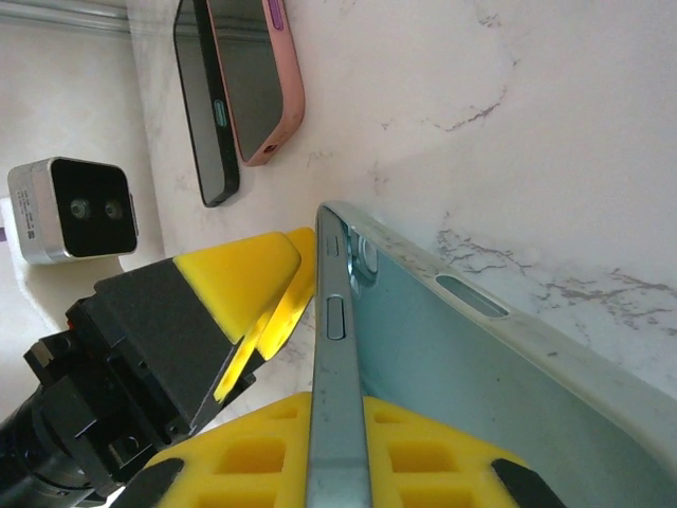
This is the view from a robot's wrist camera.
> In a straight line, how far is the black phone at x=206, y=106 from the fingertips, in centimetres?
Approx. 25.9 cm.
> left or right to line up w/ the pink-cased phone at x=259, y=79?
Left.
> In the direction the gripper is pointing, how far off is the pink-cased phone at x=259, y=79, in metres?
Approx. 0.154 m.
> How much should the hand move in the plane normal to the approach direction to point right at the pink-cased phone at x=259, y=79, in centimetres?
Left: 4.1 cm; up: 6.6 cm.
